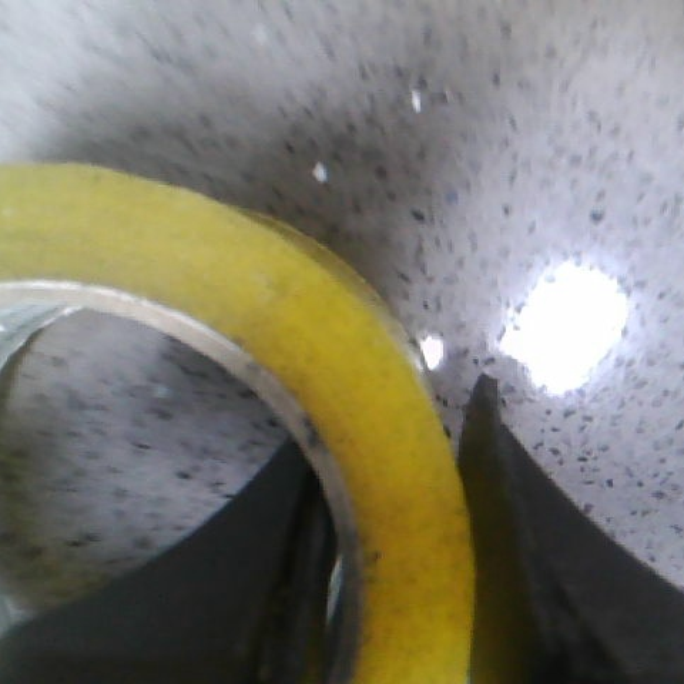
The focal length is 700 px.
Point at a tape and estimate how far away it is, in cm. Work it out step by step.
Pixel: (217, 277)
Endpoints: (22, 166), (472, 601)
Span in pixels = sqrt((472 - 22)^2 + (601 - 166)^2) = 626 px
True span: about 8.2 cm
Depth = focal length * true span / span in pixels = 700 * 8.2 / 626 = 9.2 cm
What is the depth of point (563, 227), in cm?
14.2
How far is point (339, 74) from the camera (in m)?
0.14
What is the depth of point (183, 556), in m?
0.07
